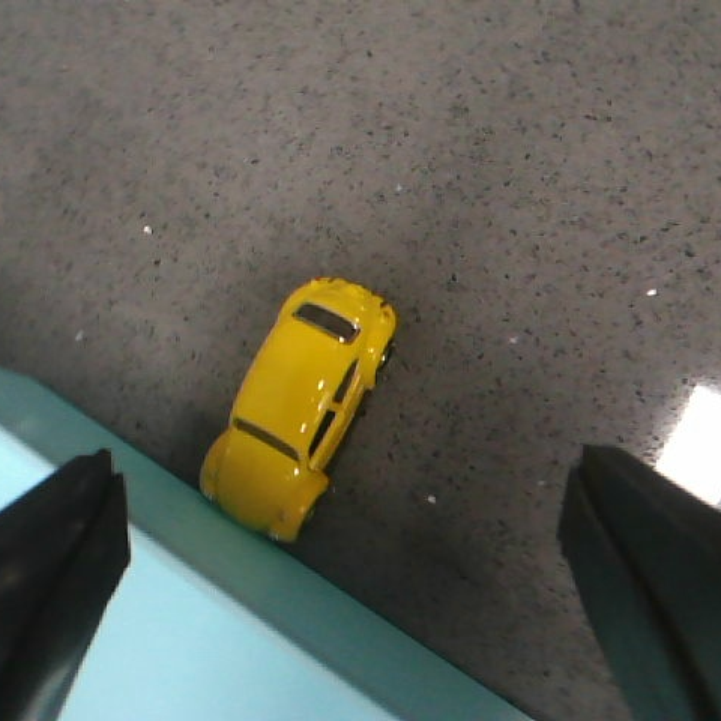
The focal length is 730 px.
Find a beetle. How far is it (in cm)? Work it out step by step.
Position in the image: (302, 400)
Endpoints: (241, 522), (358, 284)
Apparent size = √((358 - 241)² + (522 - 284)²) = 265 px
Real size ≈ 10.6 cm
Depth = focal length · real size / apparent size = 730 · 10.6 / 265 = 29.2 cm
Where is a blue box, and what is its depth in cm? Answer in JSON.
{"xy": [190, 639], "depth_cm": 30.4}
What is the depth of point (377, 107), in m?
0.332
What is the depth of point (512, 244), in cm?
30.7
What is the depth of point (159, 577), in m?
0.311
